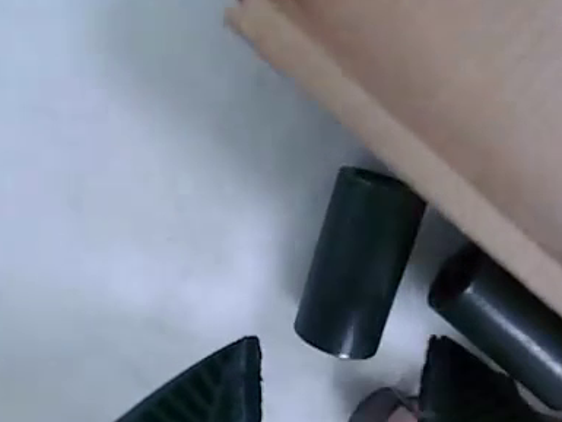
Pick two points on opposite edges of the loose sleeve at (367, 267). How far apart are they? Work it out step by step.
Actual size ≈ 2.0 cm
Edge pixels: (315, 250), (400, 279)
Size in the image = √((400 - 315)² + (279 - 250)²) = 90 px
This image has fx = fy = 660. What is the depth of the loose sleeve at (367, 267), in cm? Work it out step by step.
Distance = focal length · actual size / size in the image = 660 · 2.0 / 90 = 14.7 cm
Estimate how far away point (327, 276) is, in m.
0.141
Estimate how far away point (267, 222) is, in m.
0.157
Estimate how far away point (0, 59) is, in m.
0.150
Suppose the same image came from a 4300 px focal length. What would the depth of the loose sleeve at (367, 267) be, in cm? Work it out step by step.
Distance = focal length · actual size / size in the image = 4300 · 2.0 / 90 = 95.6 cm
